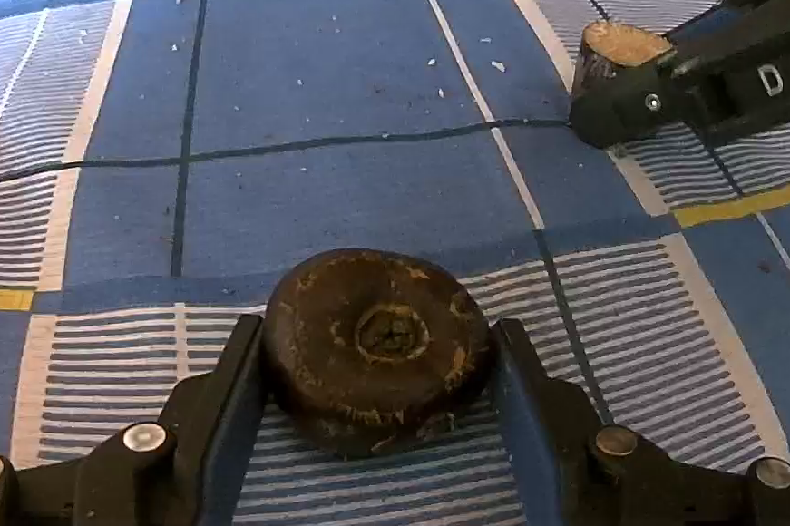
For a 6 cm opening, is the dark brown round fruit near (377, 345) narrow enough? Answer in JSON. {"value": true}
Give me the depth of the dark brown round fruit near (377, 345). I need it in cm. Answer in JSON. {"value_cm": 10.1}
